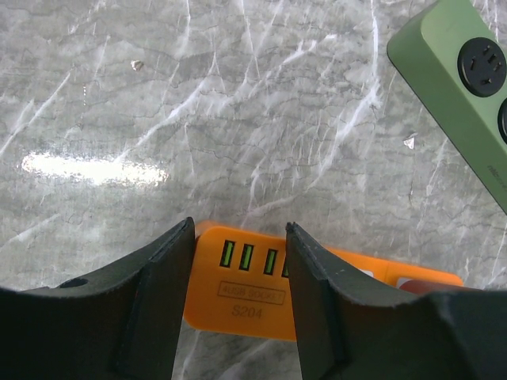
the green power strip at (446,53) left-right offset from the fingertips (centimeters): right by 12.1
gripper advance to level with the black plug at (481,58) (centimeters): 10.2
fingertip-to-black plug at (481,58) lateral offset (centimeters): right by 14.4
distance from fingertips to the orange power strip at (238,293) (centimeters): 3.0
